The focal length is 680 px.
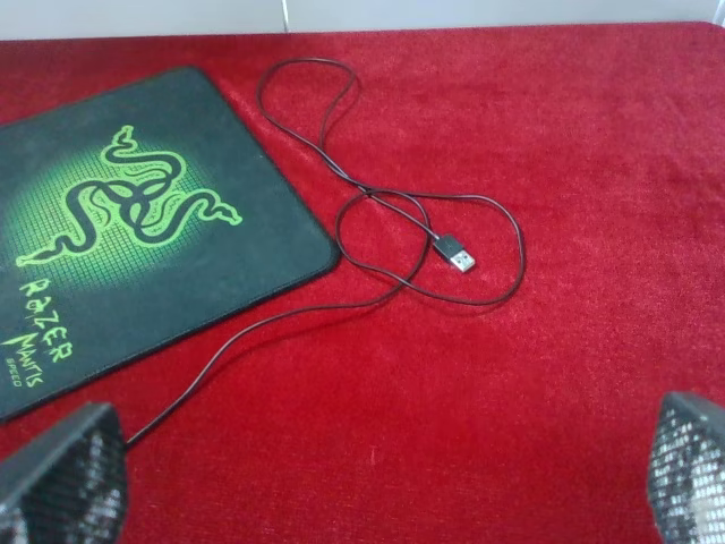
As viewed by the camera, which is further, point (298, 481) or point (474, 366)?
point (474, 366)

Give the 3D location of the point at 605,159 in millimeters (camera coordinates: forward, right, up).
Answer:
(519, 185, 88)

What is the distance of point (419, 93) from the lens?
0.583 m

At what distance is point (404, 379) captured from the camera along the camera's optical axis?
1.332 feet

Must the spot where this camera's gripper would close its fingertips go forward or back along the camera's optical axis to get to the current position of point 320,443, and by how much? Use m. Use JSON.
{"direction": "forward", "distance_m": 0.264}

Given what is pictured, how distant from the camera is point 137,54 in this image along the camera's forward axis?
641mm

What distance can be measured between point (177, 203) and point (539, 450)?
307 mm

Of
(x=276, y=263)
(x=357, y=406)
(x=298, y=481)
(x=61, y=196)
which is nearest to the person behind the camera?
(x=298, y=481)

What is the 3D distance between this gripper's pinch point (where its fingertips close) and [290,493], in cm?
26.5

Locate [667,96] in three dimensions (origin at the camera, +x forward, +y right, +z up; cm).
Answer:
(56.2, 25.1, 14.6)

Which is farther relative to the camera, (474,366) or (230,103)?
(230,103)

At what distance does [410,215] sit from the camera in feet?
1.609

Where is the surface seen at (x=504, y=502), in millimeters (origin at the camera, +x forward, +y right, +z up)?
(356, 75, -117)

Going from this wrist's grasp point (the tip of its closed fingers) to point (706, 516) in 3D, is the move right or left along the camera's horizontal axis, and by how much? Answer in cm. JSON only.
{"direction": "right", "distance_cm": 4.7}

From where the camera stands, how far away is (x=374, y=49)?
0.629m

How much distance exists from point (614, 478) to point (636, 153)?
0.266 metres

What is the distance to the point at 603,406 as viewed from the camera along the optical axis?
38.7cm

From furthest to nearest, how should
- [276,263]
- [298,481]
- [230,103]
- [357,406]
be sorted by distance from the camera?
[230,103] > [276,263] > [357,406] > [298,481]

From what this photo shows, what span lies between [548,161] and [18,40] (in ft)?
1.697

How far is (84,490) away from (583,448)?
0.320m

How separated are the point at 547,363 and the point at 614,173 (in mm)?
179

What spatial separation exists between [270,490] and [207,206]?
0.731ft

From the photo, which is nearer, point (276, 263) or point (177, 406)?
point (177, 406)

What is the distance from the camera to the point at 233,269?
464 mm

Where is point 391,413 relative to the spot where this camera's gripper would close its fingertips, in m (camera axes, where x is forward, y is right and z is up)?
(0.273, 0.013, -0.048)

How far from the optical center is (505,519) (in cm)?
35.1

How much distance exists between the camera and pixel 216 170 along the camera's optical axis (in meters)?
0.528
